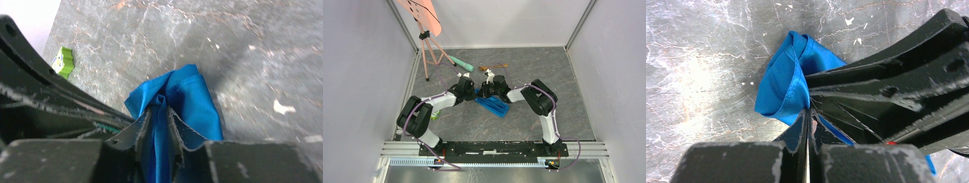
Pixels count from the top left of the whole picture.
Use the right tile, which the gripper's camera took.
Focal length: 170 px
Looking down the gripper's axis, the fingertips are behind the napkin seen at (784, 85) by 9 mm.
